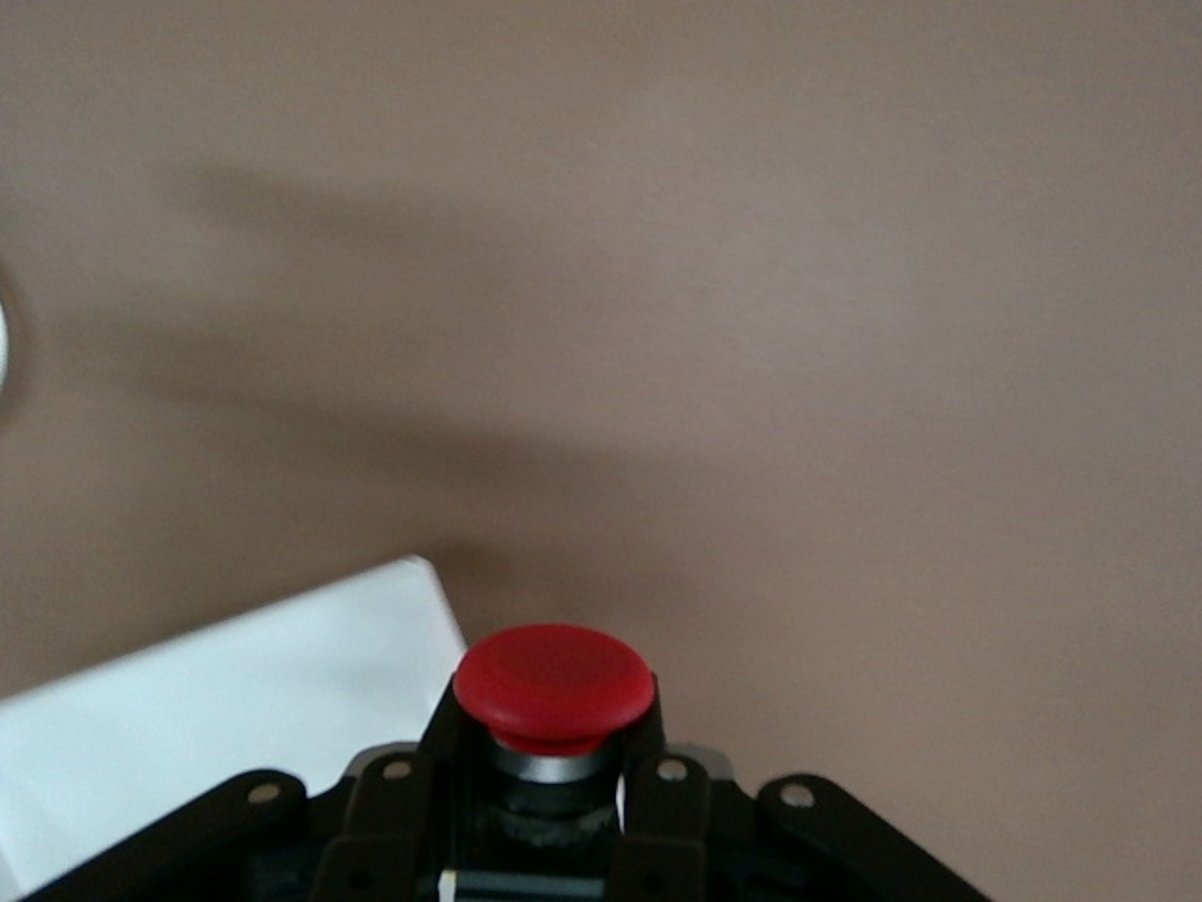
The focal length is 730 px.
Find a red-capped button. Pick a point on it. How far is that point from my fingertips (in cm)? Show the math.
Where the fingertips would meet: pixel (557, 718), depth ≈ 16.4 cm
Red-capped button: pixel (553, 686), depth ≈ 13.6 cm
Ahead = object depth - fingertip depth = 13.6 - 16.4 = -2.8 cm
Right of the fingertips ≈ 0.1 cm
Down from the fingertips ≈ -1.6 cm
Straight-line distance = sqrt(ahead^2 + right^2 + down^2) = sqrt((-2.8)^2 + 0.1^2 + (-1.6)^2) = 3.2 cm
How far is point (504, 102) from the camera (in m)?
0.344
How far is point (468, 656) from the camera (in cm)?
14.3
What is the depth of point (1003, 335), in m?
0.381
